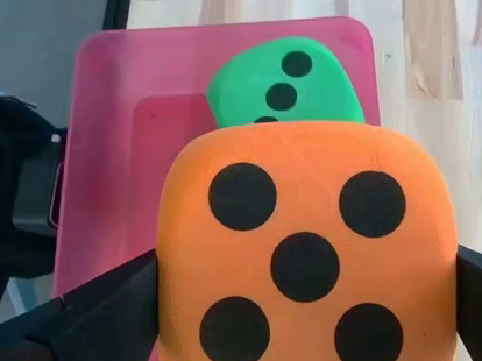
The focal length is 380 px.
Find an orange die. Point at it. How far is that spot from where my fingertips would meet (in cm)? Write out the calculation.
Where the fingertips would meet: pixel (313, 268), depth: about 10.9 cm
Orange die: pixel (305, 269), depth: about 9.4 cm
Ahead = object depth - fingertip depth = 9.4 - 10.9 = -1.5 cm
Right of the fingertips: about -0.3 cm
Down from the fingertips: about -0.2 cm
Straight-line distance = sqrt(ahead^2 + right^2 + down^2) = sqrt((-1.5)^2 + (-0.3)^2 + (-0.2)^2) = 1.5 cm
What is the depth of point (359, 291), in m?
0.094
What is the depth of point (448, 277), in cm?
9.5
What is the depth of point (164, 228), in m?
0.097
